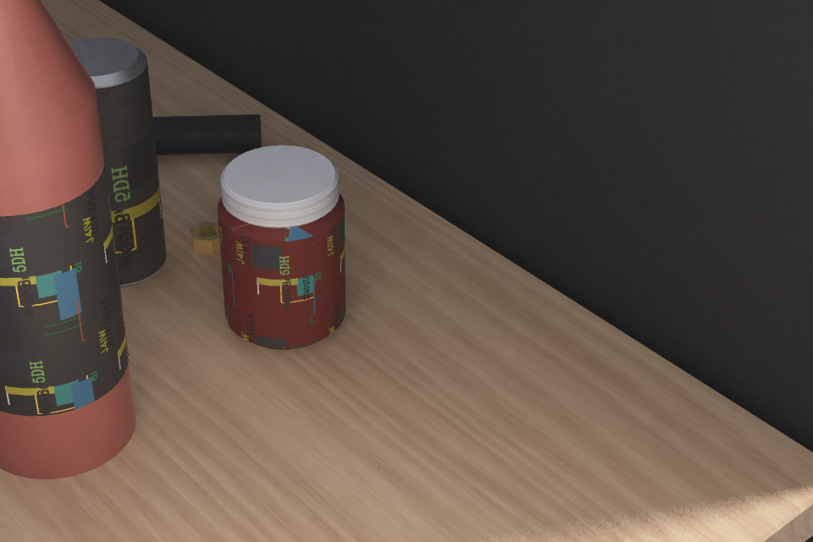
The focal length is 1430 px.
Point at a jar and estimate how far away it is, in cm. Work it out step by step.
Location: (282, 246)
Edge pixels: (280, 145), (283, 349)
Span in pixels = √((283 - 280)² + (349 - 145)²) = 204 px
Real span ≈ 10.7 cm
Distance from the camera = focal length × real span / span in pixels = 1430 × 10.7 / 204 = 75.0 cm
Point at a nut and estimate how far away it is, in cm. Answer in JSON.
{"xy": [205, 238], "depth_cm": 83.4}
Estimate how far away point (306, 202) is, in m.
0.71
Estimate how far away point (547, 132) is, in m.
0.79
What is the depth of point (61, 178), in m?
0.60
